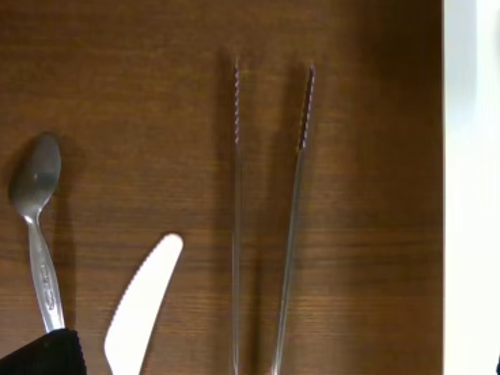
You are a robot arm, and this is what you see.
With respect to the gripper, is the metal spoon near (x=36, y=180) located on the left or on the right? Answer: Left.
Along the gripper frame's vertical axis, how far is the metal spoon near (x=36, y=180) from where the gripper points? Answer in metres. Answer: Down by 0.023 m.
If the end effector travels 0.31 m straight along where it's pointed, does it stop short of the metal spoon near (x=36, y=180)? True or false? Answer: False.
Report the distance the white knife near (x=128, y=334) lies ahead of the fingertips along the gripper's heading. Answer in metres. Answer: 0.109 m.
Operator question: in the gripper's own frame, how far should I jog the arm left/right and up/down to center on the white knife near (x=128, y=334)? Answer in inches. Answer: Left by 3.5 in, then down by 3.9 in.
